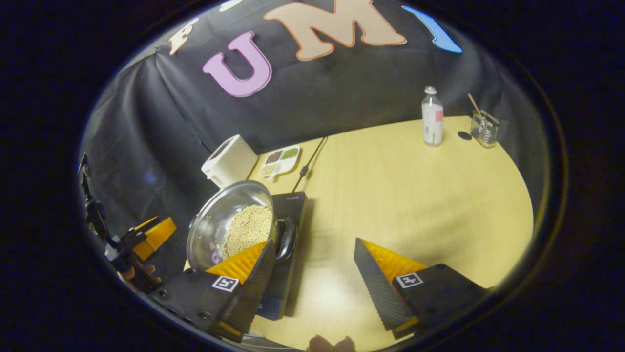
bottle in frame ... yes
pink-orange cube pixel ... pink-orange cube not found
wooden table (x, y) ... (415, 196)
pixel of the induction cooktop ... (276, 295)
